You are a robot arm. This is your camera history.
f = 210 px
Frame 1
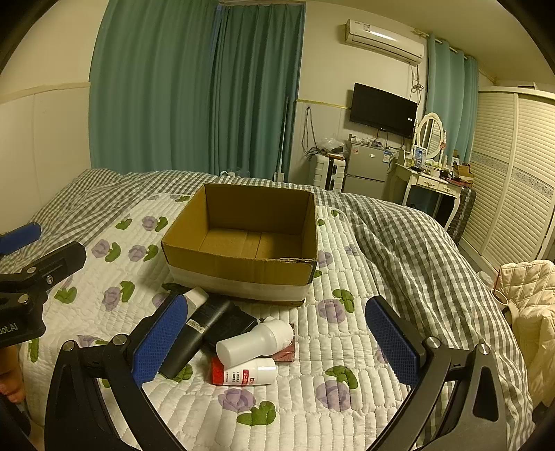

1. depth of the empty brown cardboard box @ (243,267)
26.9cm
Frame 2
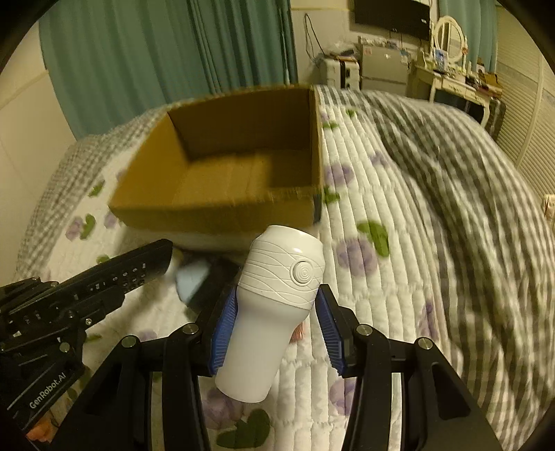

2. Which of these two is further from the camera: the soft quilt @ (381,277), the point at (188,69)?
the point at (188,69)
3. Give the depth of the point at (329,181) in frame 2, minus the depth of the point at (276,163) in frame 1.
-199.4cm
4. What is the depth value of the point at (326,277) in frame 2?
21.3cm
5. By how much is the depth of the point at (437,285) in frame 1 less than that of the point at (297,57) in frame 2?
122.5cm
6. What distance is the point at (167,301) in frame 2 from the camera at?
21.3cm
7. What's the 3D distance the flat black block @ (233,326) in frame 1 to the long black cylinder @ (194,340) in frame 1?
5.4cm
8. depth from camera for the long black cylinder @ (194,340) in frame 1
23.2cm
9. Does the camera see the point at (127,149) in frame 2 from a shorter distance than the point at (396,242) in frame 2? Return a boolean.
false
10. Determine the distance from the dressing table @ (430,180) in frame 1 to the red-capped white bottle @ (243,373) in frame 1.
216.4cm
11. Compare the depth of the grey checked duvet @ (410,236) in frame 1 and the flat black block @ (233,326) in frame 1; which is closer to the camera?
the flat black block
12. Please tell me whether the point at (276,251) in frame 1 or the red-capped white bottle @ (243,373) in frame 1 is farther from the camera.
the point at (276,251) in frame 1
